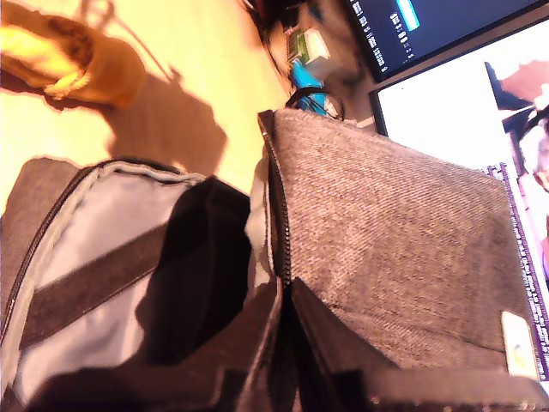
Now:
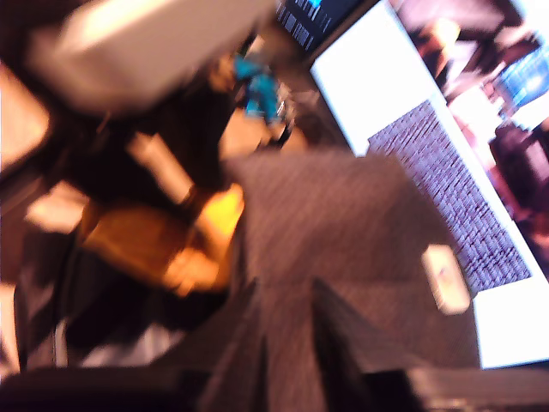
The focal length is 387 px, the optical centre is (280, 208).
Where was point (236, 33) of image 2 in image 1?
moved
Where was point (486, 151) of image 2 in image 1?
out of view
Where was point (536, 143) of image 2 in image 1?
out of view
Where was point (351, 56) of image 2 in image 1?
[423, 98]
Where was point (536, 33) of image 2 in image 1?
out of view
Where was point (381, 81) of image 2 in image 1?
[450, 134]
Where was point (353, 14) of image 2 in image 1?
[438, 57]
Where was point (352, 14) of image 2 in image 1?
[437, 56]
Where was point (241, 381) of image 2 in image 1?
on the gripper
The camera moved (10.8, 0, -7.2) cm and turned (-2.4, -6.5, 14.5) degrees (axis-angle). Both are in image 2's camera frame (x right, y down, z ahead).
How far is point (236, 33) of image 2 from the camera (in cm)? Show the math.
Same point in image 1: it moved, so can't triangulate
Estimated depth ≈ 9.8 cm
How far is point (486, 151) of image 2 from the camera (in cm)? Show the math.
Same point in image 1: out of view, so can't triangulate
Estimated depth ≈ 50.4 cm
